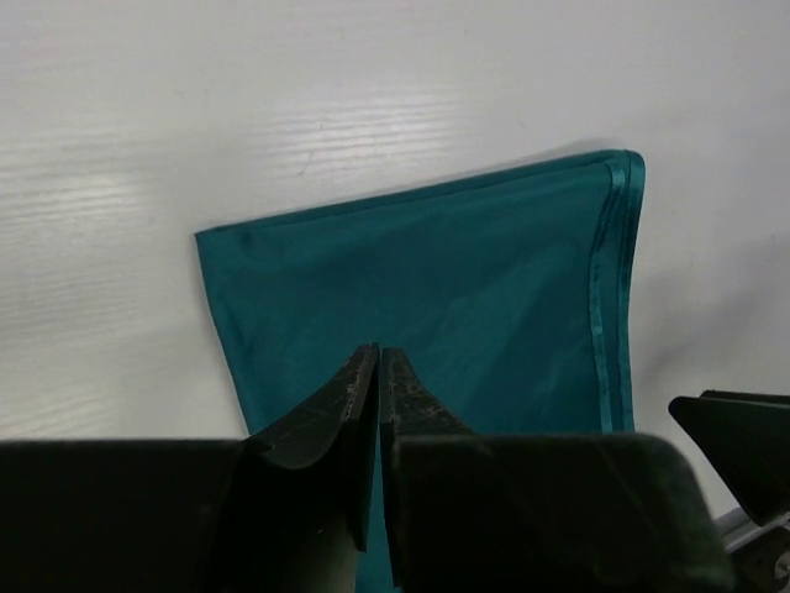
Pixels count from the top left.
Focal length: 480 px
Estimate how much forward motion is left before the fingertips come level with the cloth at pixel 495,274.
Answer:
10.5 cm
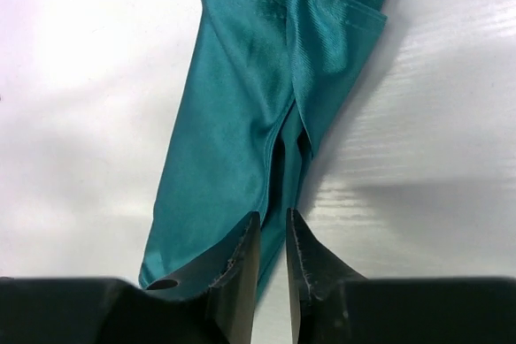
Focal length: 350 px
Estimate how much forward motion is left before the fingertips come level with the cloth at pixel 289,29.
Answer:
6.1 cm
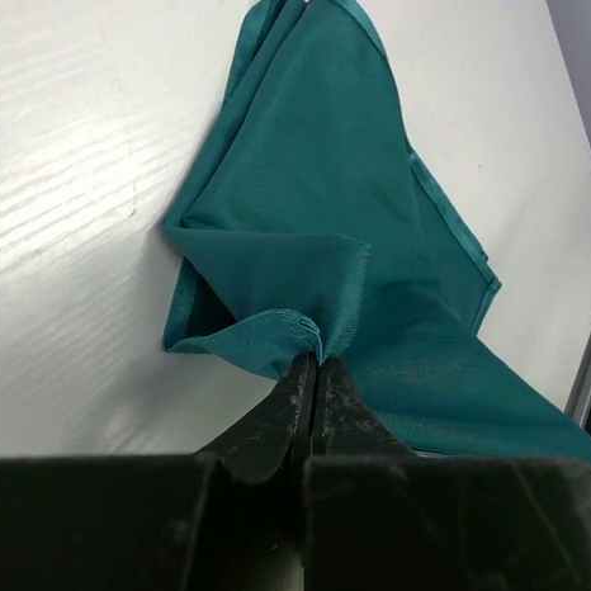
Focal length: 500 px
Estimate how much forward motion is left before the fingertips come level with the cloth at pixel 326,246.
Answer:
3.3 cm
